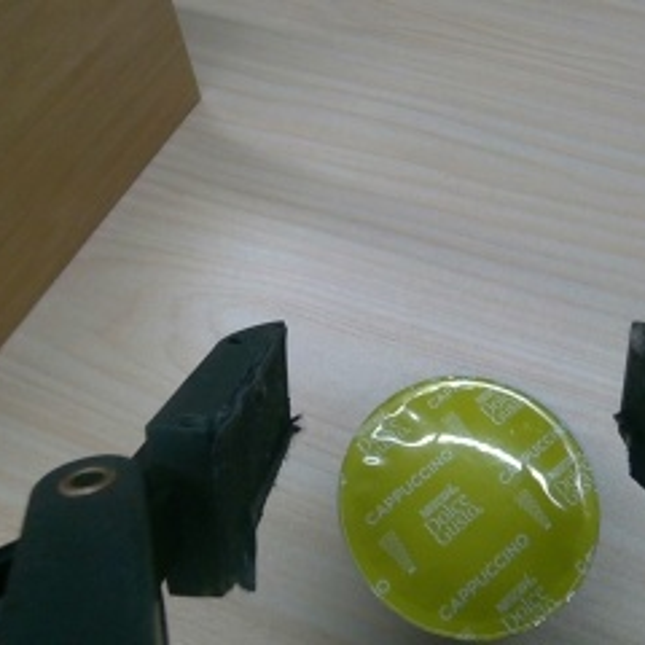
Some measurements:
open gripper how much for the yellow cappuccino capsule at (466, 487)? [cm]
~5.2 cm

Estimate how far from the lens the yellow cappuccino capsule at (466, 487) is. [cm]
~11.7 cm

